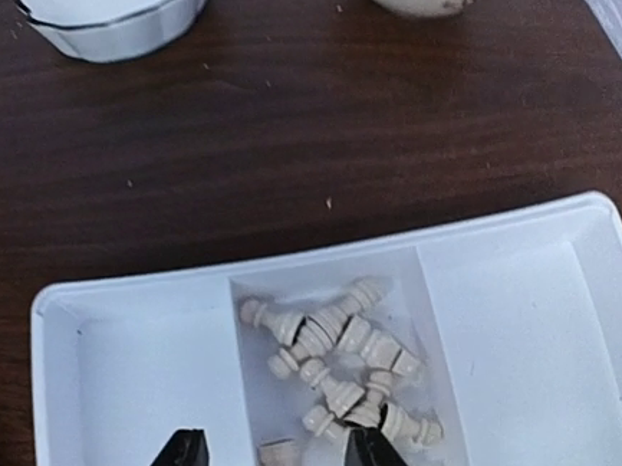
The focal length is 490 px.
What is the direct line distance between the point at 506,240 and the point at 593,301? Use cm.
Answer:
6.7 centimetres
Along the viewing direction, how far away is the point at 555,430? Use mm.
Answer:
202 millimetres
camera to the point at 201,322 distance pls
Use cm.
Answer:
21.8 centimetres
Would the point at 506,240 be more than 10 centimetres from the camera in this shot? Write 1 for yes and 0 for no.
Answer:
1
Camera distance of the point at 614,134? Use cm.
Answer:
28.2 centimetres
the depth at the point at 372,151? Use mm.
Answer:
265 millimetres
